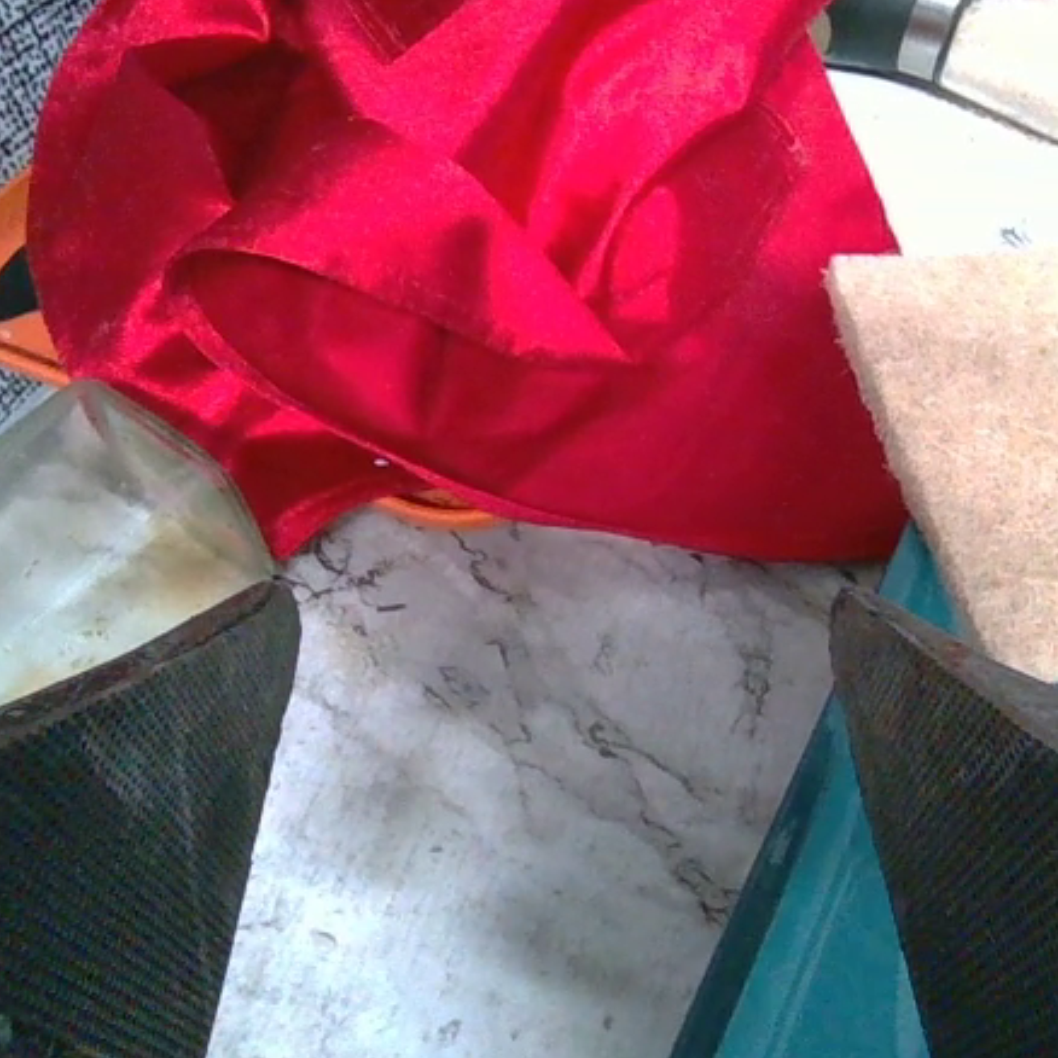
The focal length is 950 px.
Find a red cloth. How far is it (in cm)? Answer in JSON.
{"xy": [460, 199], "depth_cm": 22.5}
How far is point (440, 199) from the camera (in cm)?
22.4
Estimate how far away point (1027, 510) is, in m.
0.172
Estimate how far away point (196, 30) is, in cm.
28.5
